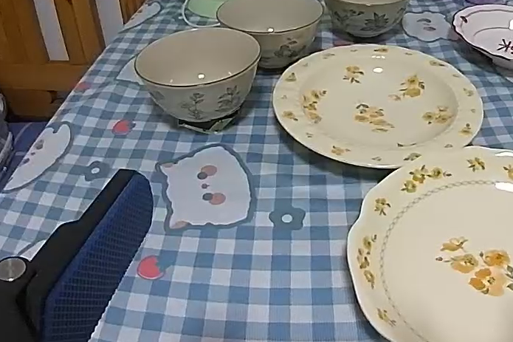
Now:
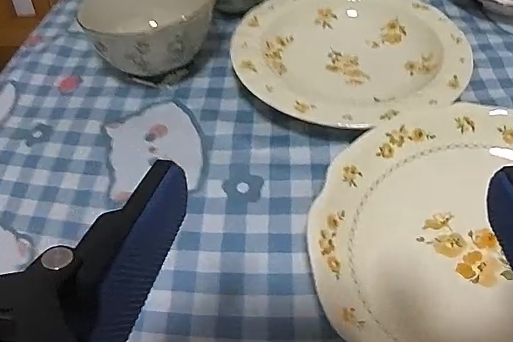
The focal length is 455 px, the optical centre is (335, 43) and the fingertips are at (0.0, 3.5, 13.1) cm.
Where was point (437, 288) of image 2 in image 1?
[454, 297]
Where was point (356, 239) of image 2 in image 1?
[386, 258]
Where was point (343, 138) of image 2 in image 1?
[371, 177]
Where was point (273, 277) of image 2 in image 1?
[316, 290]
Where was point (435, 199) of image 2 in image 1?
[451, 226]
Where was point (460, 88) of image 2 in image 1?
[472, 134]
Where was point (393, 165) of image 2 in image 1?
[416, 198]
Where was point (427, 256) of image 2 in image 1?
[445, 272]
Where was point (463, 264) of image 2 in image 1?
[475, 278]
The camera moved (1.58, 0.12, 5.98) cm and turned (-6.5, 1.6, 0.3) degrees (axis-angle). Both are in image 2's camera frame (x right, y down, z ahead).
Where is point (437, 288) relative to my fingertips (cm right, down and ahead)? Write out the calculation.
Same point in image 1: (454, 297)
Lens distortion: too large to triangulate
Depth ≈ 22.8 cm
Right of the camera ≈ 5.8 cm
Down from the camera ≈ 13.9 cm
From the fingertips = (right, down, depth) - fingertips = (5.8, 13.9, 22.8) - (0.0, 3.5, 13.1) = (5.8, 10.4, 9.7) cm
Would the fingertips close on that exact spot? no
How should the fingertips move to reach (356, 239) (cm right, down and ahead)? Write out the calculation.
Same point in image 1: (386, 258)
Lens distortion: too large to triangulate
Depth ≈ 25.0 cm
Right of the camera ≈ 1.3 cm
Down from the camera ≈ 11.5 cm
From the fingertips = (right, down, depth) - fingertips = (1.3, 11.5, 25.0) - (0.0, 3.5, 13.1) = (1.3, 8.0, 11.9) cm
Would the fingertips close on that exact spot? no
